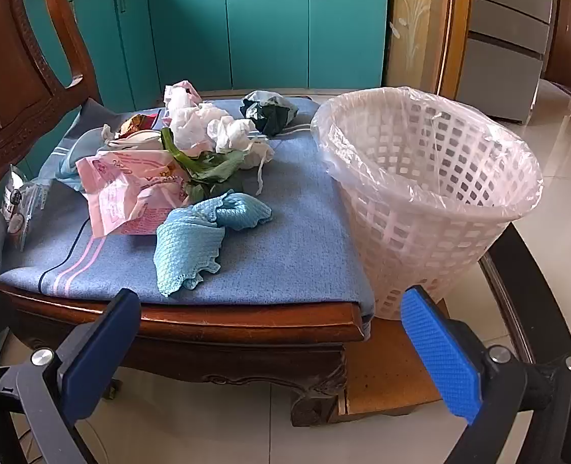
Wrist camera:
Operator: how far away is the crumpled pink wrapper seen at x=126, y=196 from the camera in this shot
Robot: 24.4 cm, roughly.
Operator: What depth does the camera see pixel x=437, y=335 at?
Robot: About 8.7 cm.
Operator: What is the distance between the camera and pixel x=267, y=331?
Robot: Maybe 21.5 cm.
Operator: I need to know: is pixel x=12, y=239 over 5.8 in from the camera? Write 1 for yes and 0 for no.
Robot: 1
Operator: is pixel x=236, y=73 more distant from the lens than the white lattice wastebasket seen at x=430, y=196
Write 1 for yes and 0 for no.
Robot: 1
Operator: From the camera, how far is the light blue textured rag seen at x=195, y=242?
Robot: Its depth is about 22.9 cm.
